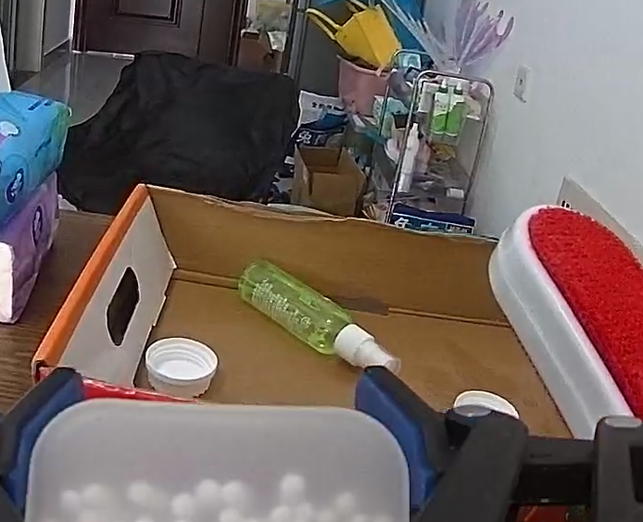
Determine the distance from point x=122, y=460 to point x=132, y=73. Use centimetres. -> 175 cm.
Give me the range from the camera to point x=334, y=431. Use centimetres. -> 10 cm.
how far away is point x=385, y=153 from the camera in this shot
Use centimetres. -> 224 cm.
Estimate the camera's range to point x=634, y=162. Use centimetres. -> 129 cm.
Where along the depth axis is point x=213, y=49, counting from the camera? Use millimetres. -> 4558 mm.
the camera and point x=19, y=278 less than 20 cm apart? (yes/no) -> No.
